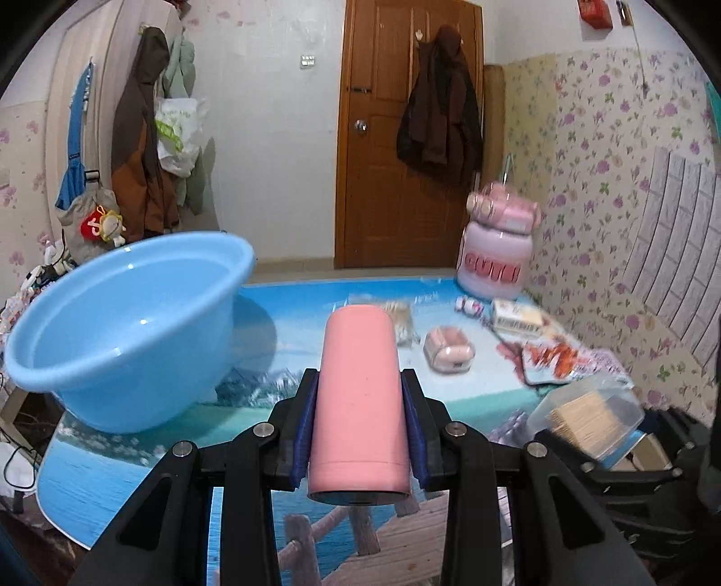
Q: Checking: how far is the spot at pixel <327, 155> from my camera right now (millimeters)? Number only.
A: 1369
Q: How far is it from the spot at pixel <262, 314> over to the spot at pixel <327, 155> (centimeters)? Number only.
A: 136.4
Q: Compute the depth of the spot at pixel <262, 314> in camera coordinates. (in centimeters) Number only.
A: 29.8
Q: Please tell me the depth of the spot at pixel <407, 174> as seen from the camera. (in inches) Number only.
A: 58.5
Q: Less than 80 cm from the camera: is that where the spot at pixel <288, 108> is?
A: no
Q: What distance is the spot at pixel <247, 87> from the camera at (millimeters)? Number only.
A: 1060
